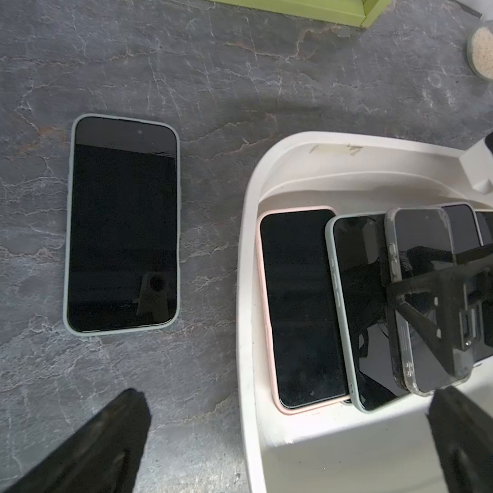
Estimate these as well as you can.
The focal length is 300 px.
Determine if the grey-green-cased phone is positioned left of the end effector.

yes

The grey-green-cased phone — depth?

approximately 22.6 cm

